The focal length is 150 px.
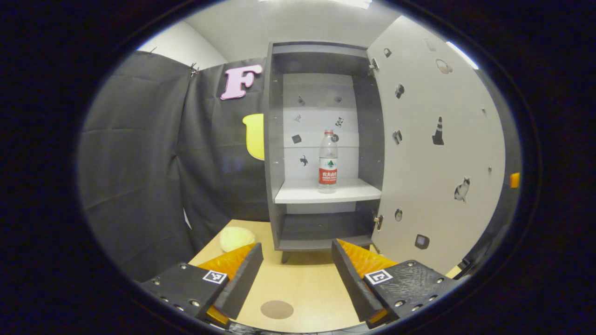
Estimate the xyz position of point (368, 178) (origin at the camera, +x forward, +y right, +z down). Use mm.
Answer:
(580, 303, 40)

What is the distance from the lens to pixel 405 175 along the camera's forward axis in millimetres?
311

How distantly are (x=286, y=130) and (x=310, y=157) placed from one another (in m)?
0.187

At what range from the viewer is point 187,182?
0.805 metres

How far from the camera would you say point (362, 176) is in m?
0.649

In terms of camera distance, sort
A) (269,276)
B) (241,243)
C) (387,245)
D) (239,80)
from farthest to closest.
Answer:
1. (239,80)
2. (241,243)
3. (269,276)
4. (387,245)

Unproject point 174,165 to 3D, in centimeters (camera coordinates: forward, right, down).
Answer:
(73.8, -81.1, -3.6)

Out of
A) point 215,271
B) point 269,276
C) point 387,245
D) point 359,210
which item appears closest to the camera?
point 215,271

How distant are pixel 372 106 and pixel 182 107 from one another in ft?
4.026

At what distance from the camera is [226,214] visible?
2.952 ft

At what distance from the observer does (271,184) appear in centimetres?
42.8

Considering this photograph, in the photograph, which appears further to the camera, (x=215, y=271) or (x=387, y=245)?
(x=387, y=245)

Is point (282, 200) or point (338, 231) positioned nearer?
point (282, 200)

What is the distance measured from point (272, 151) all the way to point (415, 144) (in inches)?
15.61

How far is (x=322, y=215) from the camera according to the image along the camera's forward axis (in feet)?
2.287

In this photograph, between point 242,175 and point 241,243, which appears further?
point 242,175

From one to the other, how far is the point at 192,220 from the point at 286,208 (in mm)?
729

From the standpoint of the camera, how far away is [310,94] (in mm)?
668

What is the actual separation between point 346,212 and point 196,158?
976 mm

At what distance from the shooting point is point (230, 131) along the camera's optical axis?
83.1 centimetres

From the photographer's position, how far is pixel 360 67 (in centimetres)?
47.6

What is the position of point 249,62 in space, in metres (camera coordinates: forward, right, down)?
(0.830, -0.380, -0.976)

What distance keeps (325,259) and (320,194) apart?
355 mm
